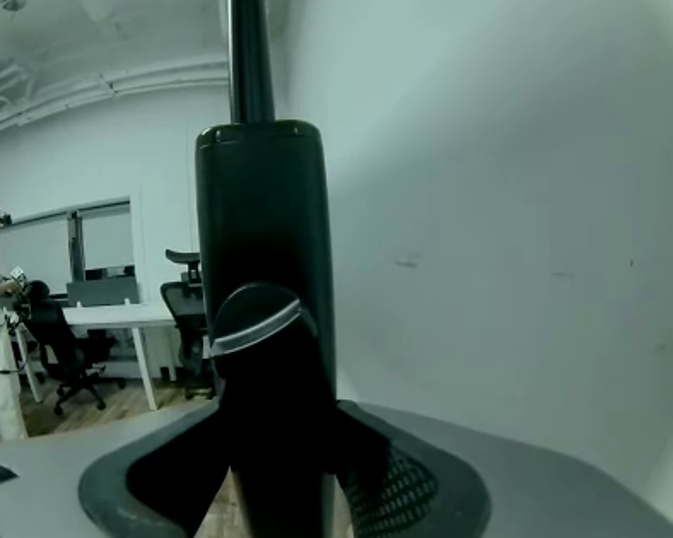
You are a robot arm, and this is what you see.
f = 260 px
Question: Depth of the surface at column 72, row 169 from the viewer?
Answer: Approx. 1.68 metres.

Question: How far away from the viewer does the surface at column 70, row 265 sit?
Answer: Approx. 1.81 metres.

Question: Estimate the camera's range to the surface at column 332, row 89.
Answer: Approx. 1.10 metres.

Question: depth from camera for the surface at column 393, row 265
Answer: Approx. 0.79 metres.

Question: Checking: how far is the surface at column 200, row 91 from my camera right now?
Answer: Approx. 2.01 metres.

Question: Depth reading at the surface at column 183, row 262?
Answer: Approx. 1.26 metres.

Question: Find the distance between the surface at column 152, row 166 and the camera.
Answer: Approx. 1.94 metres.

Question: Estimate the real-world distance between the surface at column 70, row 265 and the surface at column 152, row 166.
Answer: Approx. 1.41 metres.

